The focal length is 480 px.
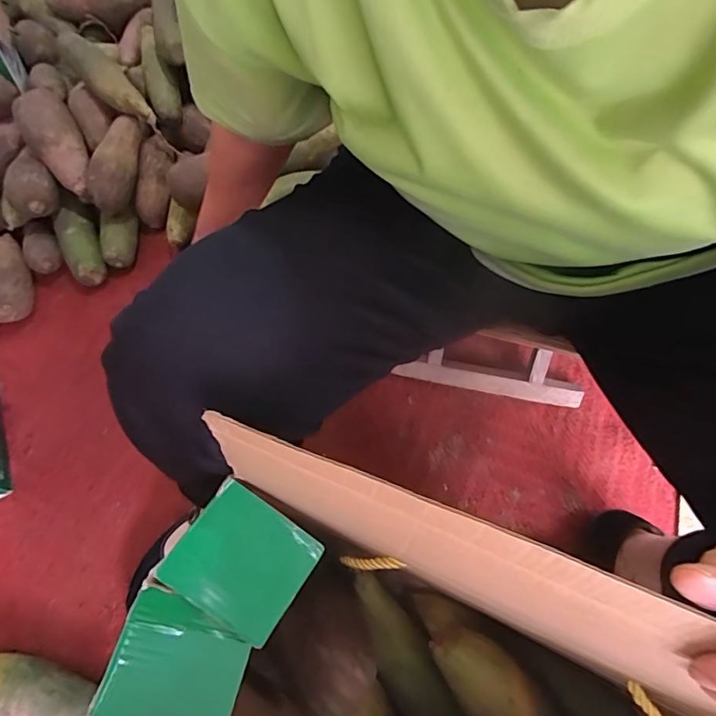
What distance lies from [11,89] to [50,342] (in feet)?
1.400

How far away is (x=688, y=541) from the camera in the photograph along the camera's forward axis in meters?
0.409

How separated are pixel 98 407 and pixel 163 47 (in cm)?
56.6

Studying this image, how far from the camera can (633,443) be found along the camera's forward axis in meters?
0.641

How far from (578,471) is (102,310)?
739 mm

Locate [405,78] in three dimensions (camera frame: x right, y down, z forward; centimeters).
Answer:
(2.2, -12.9, 22.1)

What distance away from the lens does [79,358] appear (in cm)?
73.2

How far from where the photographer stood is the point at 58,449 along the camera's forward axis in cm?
65.9

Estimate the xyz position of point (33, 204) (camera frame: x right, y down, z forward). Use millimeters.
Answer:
(-499, -235, 728)

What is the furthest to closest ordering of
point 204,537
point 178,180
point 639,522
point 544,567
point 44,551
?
point 178,180
point 44,551
point 639,522
point 204,537
point 544,567

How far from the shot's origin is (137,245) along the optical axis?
0.790 meters

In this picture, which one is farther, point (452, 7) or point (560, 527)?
point (560, 527)

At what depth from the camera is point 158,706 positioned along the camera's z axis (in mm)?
250

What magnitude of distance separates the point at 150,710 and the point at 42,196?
0.752 m

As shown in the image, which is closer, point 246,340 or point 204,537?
point 246,340

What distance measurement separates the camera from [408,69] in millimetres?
219

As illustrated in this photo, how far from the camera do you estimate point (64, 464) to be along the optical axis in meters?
0.647

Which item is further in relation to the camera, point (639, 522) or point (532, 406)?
point (532, 406)

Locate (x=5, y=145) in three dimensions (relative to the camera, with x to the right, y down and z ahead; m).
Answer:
(-0.565, -0.340, 0.757)

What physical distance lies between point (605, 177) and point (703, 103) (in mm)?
49

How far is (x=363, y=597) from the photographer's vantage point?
41.4 centimetres

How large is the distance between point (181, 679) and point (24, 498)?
1.649 ft

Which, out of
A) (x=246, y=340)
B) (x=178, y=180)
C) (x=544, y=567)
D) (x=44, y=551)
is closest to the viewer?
(x=544, y=567)
